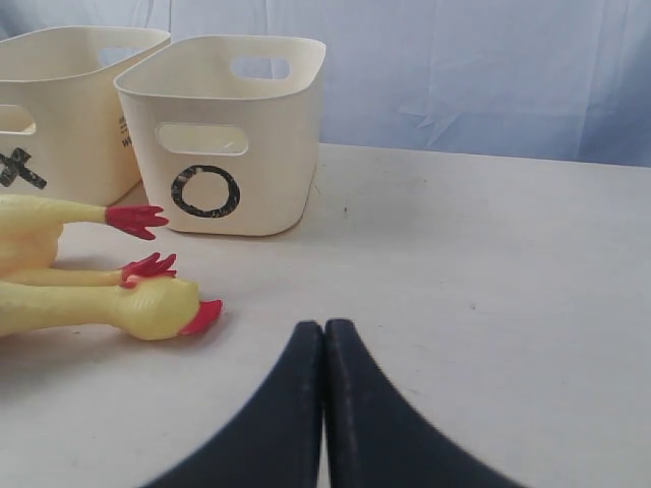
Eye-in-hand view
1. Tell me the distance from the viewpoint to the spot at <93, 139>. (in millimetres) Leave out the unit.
498
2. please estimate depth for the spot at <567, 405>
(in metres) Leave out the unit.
0.328
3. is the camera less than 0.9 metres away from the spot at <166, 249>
Yes
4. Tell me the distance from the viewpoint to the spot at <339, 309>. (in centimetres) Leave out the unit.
40.4
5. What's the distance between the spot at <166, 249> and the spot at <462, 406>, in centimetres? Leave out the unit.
29.5
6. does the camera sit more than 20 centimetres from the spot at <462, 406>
Yes
